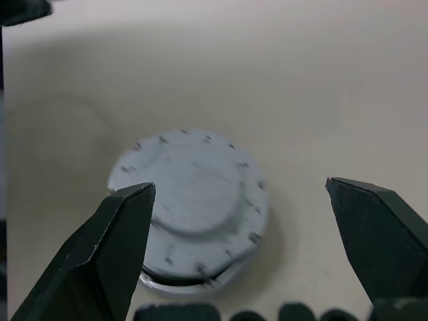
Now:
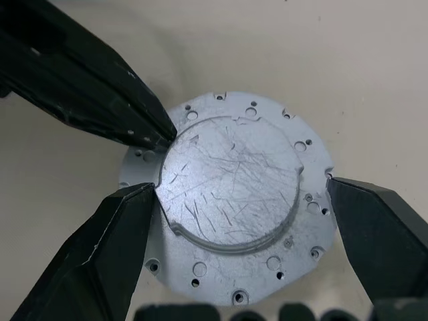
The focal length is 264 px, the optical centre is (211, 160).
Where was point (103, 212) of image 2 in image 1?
on the gripper
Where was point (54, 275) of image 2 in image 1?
on the gripper
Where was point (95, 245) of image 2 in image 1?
on the gripper
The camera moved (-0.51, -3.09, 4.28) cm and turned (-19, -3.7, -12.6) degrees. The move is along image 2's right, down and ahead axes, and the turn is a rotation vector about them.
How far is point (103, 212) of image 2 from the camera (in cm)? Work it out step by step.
Match in image 1: it moves with the camera, so can't triangulate
Depth ≈ 7.2 cm
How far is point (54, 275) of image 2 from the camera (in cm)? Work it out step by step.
Match in image 1: it moves with the camera, so can't triangulate
Depth ≈ 5.6 cm
